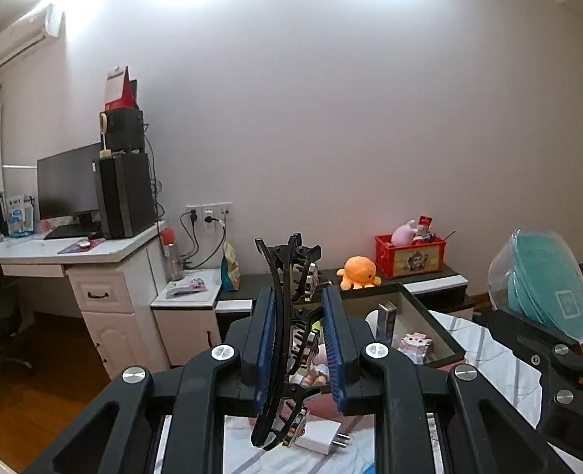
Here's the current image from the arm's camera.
Operator: Guess how far the white plug adapter at pixel 322,438 is from the lens. Reply in plain English.
Robot: In camera coordinates, the white plug adapter at pixel 322,438 has a depth of 26 centimeters.
Operator: Let me know the depth of point 154,20. Reply in plain English.
Robot: Seen from the camera, point 154,20 lies at a depth of 118 centimeters.
Operator: distance camera point 202,171
Reply in plain English.
Robot: Judging by eye, point 202,171 is 141 centimeters from the camera.
Operator: distance point 218,338 and the white plug adapter at pixel 322,438
Reply in plain English.
Robot: Between point 218,338 and the white plug adapter at pixel 322,438, the distance is 105 centimeters.
Operator: In this picture, how far from the camera is point 326,43? Reply in plain English.
Robot: Judging by eye, point 326,43 is 127 centimeters from the camera.
Operator: Range to point 218,338? Reply in plain English.
Robot: In this image, the depth of point 218,338 is roughly 122 centimeters.
Operator: Can you tell how far point 422,92 is from the camera? Reply in plain English.
Robot: From the viewpoint of this photo, point 422,92 is 134 centimeters away.
Operator: For this image, determine the depth of point 306,158. Reply in plain English.
Robot: In this image, the depth of point 306,158 is roughly 141 centimeters.
